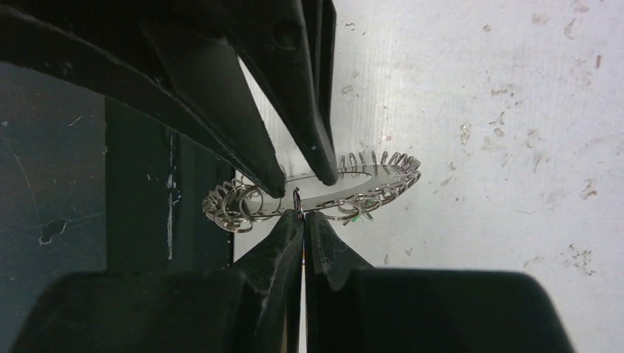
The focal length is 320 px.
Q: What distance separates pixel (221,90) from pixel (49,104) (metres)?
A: It comes to 0.322 metres.
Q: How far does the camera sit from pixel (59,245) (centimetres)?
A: That's 34.0 centimetres.
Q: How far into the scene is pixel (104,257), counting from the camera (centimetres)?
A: The depth is 33.8 centimetres.
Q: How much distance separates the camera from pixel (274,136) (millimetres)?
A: It's 320 millimetres away.
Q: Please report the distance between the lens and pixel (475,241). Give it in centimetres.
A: Roughly 31.9 centimetres from the viewpoint.
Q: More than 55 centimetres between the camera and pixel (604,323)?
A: Nope
